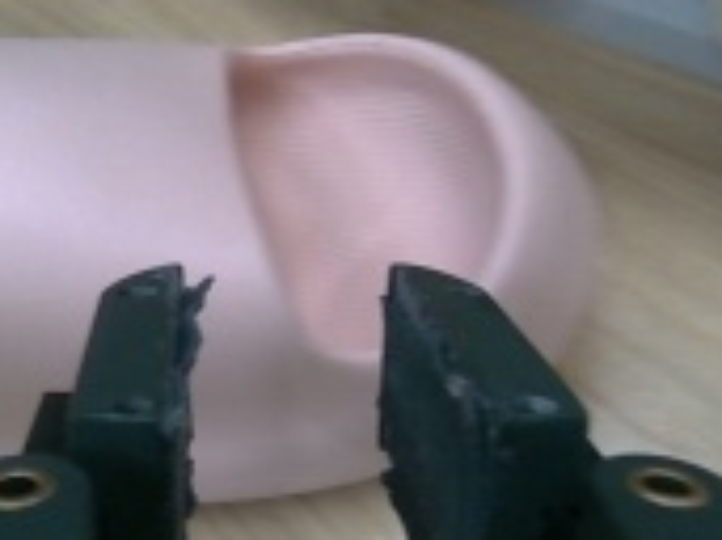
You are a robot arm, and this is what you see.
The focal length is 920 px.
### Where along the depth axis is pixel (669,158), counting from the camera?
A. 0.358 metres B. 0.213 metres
B

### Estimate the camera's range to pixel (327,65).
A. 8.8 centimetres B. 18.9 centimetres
B

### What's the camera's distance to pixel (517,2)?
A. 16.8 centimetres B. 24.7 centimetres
B

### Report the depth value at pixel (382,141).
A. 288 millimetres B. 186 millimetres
B

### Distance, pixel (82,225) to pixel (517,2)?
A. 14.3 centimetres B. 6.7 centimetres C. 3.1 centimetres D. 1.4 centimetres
A

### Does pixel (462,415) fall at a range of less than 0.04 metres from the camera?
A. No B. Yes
A

